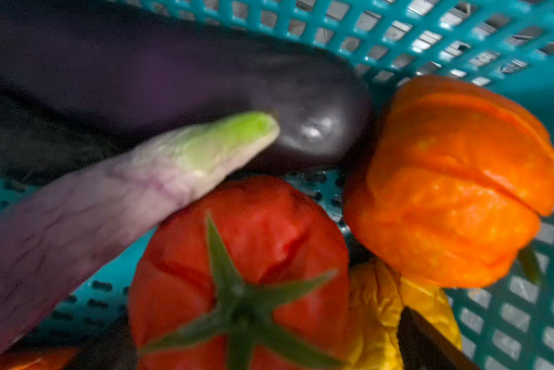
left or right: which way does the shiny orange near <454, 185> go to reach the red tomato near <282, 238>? left
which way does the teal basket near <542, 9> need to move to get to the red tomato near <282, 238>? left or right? left
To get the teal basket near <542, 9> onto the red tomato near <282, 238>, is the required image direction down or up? down
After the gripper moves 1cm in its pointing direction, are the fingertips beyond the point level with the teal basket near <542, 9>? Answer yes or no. no
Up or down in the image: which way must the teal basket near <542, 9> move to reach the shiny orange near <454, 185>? down
